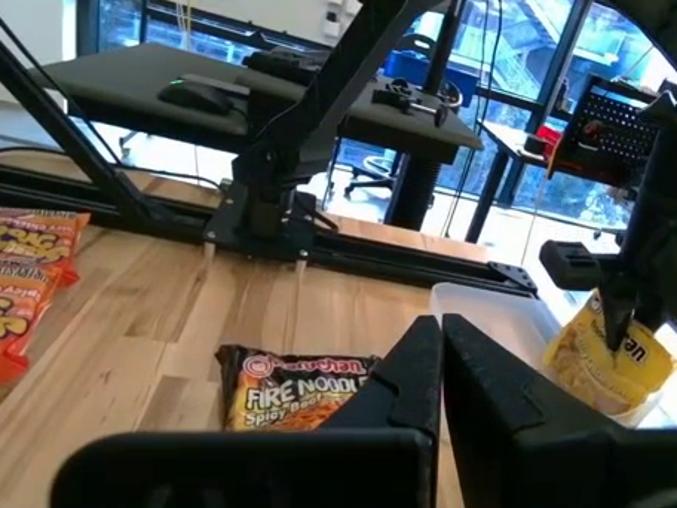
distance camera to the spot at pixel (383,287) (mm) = 606
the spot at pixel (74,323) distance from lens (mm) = 435
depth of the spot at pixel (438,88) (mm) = 1273
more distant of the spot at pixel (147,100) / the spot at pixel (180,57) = spot at pixel (180,57)
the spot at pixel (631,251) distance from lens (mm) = 363
